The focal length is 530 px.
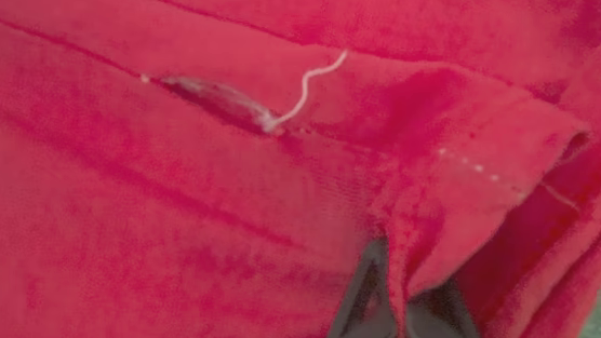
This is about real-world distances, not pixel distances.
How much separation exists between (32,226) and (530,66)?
10.4 centimetres

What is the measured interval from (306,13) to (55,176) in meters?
0.061

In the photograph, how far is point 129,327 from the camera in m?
0.108

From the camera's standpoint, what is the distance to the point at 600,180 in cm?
8.6

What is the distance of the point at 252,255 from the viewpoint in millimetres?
104

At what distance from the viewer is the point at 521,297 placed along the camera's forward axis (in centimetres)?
8.6

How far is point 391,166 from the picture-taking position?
0.098 metres

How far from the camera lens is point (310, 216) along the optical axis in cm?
10.2

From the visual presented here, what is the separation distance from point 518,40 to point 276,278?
6.5 centimetres

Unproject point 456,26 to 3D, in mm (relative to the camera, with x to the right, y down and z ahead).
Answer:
(31, -28, 103)

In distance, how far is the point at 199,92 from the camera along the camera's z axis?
0.111 metres

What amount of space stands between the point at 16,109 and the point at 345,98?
2.81 inches

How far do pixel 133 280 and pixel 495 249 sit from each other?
6.9 cm

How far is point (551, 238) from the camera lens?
8.9 centimetres

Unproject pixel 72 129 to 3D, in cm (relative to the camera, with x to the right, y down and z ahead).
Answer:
(-4.6, -0.8, 11.8)

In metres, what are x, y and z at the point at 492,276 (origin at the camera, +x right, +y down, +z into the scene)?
(0.034, 0.019, 0.091)

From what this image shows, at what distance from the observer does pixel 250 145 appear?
106 millimetres

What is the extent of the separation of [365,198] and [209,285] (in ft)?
0.112
